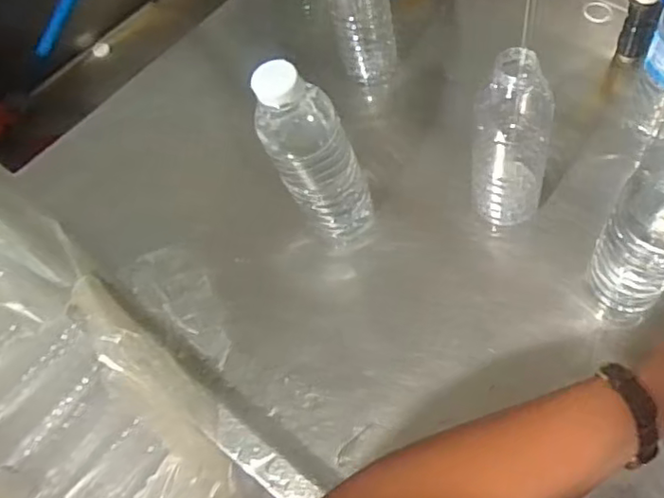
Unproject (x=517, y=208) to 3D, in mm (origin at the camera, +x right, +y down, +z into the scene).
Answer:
(170, -37, 525)

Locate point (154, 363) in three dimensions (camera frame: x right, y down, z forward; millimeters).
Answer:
(-135, 85, 547)

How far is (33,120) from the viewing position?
1.217 m

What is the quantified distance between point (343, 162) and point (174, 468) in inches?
10.73

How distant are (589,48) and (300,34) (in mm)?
421

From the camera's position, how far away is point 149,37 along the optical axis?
1.321 m

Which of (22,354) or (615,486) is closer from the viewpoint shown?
(615,486)

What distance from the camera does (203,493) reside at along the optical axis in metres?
0.527

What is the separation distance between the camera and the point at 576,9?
2.078ft

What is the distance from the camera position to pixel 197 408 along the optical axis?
539 millimetres

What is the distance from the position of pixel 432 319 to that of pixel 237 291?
18.0cm

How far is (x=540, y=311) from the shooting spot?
56.1 cm

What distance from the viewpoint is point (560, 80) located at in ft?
2.124

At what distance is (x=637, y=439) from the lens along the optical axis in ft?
1.167

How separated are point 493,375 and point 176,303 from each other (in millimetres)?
286

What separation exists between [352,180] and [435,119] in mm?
179

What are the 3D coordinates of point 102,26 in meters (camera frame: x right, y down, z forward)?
(-0.446, -0.454, 1.254)

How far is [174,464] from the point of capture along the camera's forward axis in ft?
1.770

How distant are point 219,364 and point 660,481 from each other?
0.355m
